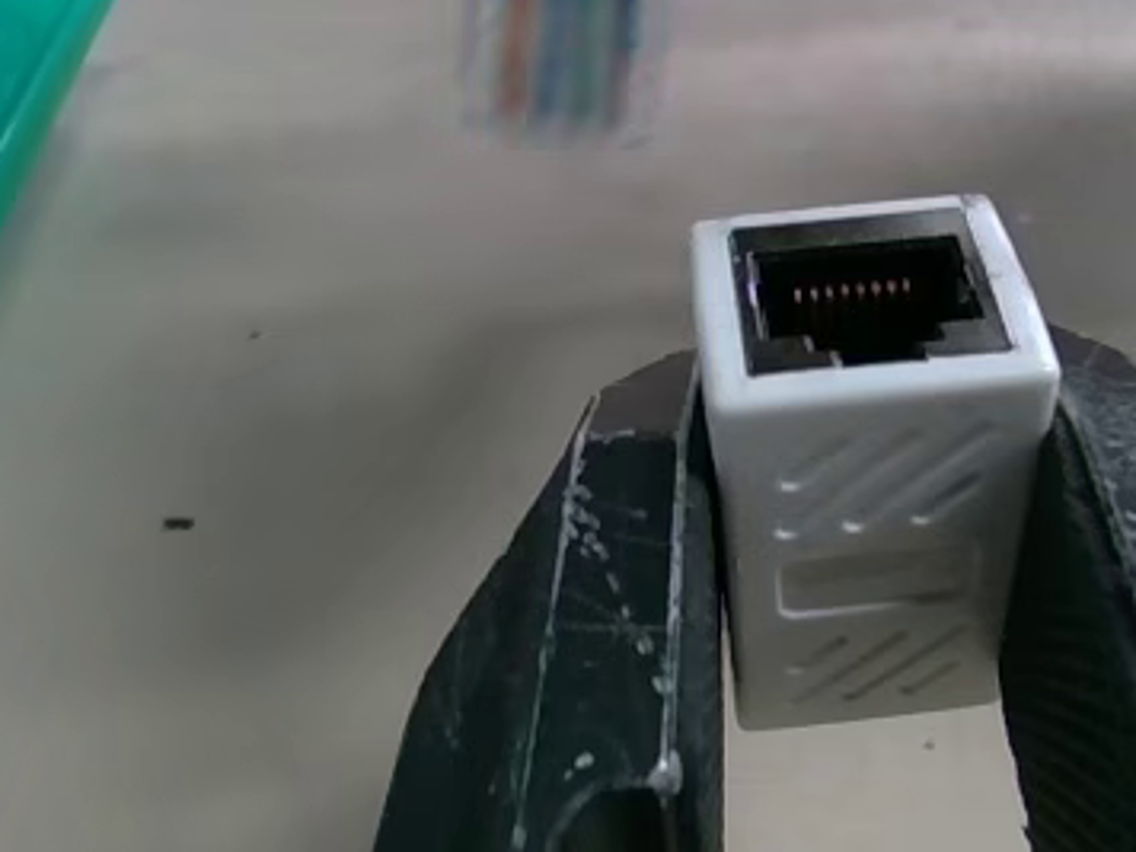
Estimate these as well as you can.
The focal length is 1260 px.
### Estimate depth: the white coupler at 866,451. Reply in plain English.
It's roughly 7.7 centimetres from the lens.

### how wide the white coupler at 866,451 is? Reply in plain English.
Approximately 2.0 centimetres.

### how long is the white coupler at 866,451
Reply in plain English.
close to 3.7 centimetres

